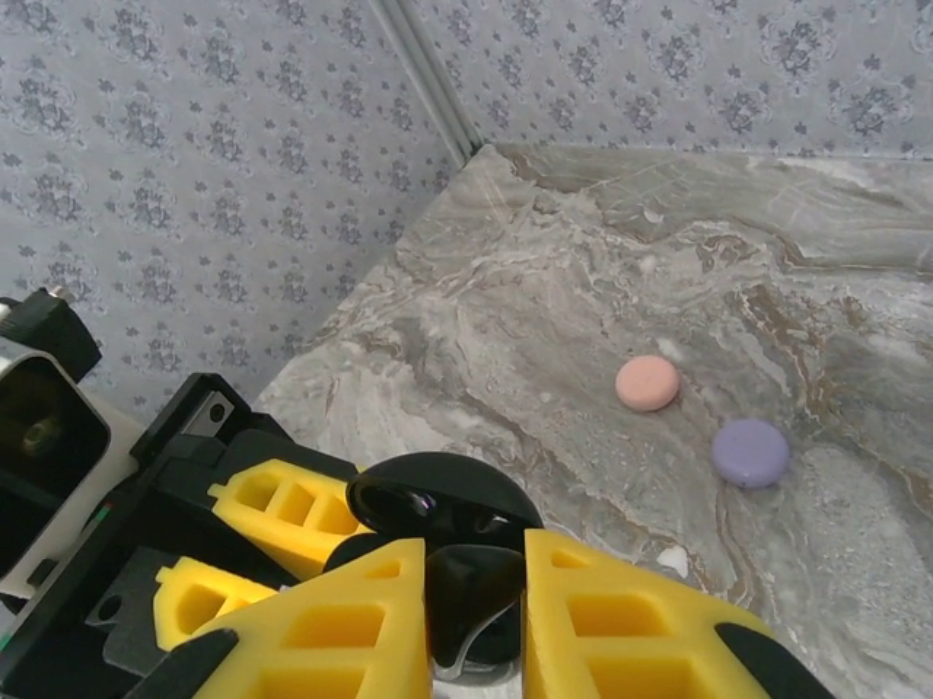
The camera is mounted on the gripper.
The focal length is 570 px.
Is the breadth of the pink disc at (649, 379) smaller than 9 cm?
Yes.
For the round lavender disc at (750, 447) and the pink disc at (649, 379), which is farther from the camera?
The pink disc.
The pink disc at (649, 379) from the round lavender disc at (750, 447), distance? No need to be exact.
9 cm.
